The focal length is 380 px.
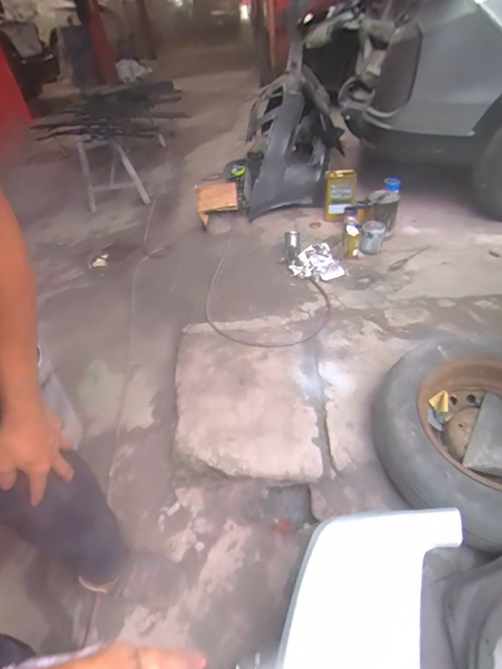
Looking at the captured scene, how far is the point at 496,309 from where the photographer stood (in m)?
1.501

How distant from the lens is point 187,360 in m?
1.468

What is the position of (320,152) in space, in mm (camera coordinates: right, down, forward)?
(405, -1062, 2217)

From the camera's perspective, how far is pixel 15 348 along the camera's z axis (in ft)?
1.407

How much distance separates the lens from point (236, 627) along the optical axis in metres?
0.875

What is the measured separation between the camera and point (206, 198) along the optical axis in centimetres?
207.5

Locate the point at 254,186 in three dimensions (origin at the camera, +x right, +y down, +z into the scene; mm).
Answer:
(20, -872, 2247)

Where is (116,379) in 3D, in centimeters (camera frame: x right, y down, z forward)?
(-54.7, 18.5, 154.3)

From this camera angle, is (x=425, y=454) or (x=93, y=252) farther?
(x=93, y=252)

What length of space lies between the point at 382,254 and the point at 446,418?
3.133ft

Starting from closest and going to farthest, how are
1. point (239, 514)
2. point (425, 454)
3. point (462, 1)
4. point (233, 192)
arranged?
point (425, 454)
point (239, 514)
point (462, 1)
point (233, 192)

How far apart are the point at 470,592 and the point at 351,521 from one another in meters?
0.333

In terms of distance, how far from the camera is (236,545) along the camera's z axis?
3.480 ft

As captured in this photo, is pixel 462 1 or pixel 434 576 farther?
pixel 462 1

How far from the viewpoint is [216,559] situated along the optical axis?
1009 millimetres

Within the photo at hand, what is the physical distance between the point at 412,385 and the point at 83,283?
5.606ft

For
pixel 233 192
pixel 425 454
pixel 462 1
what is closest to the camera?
pixel 425 454

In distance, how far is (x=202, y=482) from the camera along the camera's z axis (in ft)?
3.783

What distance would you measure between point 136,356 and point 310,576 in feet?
3.748

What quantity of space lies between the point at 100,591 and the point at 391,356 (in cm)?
108.7

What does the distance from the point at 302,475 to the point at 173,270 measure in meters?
1.360

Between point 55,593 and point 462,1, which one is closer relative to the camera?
point 55,593

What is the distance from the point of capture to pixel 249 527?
110.0 centimetres
